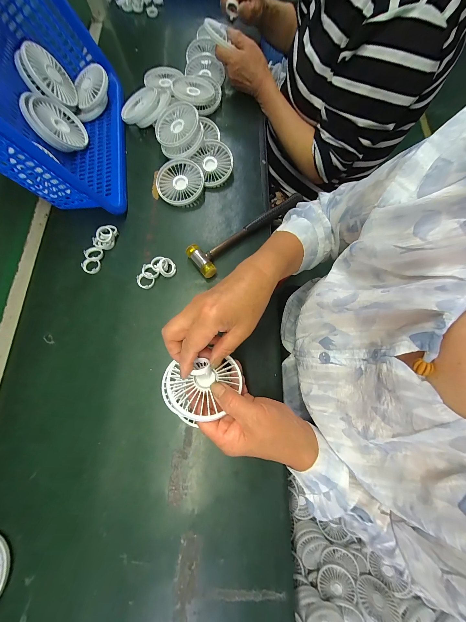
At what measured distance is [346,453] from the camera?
0.24 metres

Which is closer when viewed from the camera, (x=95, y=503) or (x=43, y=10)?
(x=95, y=503)

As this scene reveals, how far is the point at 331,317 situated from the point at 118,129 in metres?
0.53

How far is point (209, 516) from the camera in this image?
11.35 inches

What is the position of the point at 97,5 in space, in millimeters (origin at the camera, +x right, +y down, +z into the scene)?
(-300, -674, 493)

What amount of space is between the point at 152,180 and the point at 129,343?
0.31 metres

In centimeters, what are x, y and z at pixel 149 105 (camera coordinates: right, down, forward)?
(-16.2, -39.7, 43.0)

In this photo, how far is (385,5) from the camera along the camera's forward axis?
367 millimetres

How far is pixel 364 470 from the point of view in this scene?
0.22 m

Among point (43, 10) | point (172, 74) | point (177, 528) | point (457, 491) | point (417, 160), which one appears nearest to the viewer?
point (457, 491)

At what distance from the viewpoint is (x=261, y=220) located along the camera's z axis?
15.64 inches

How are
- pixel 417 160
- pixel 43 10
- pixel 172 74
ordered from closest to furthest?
pixel 417 160, pixel 43 10, pixel 172 74

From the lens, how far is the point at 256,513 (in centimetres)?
28.9

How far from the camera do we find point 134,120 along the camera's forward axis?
1.422ft

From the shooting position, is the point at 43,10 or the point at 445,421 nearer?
the point at 445,421

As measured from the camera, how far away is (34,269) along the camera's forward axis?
1.243 feet

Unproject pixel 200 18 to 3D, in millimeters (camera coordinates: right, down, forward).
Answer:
(-81, -720, 549)

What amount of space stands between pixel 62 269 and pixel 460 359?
516mm

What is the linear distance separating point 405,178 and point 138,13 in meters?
0.74

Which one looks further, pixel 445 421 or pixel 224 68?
pixel 224 68

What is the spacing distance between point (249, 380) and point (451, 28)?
0.61 m

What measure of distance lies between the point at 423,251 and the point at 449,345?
7.6cm

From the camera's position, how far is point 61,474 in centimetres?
29.3
